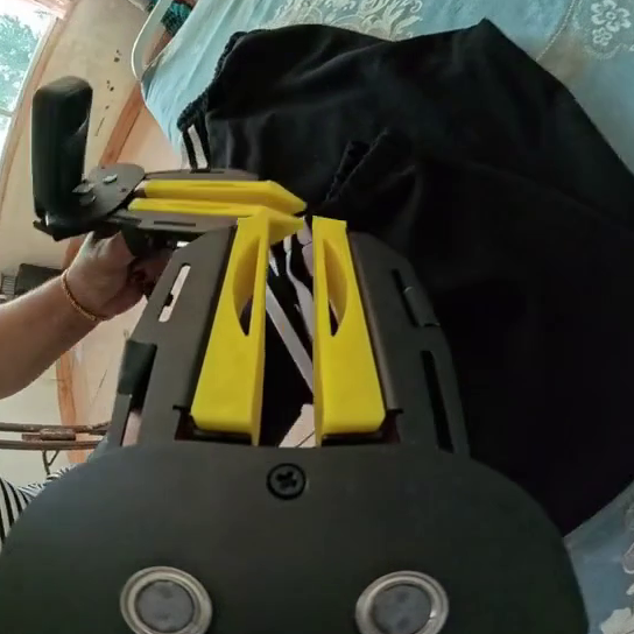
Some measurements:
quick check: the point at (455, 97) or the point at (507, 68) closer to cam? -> point at (507, 68)
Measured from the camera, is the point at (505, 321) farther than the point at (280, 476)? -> yes
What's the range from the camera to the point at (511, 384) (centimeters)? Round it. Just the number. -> 25
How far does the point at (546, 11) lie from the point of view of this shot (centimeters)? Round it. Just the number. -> 20
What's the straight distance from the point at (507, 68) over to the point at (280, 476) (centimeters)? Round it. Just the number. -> 35
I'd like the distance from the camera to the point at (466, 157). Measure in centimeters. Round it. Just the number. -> 27
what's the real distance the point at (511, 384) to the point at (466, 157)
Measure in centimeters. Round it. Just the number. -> 21
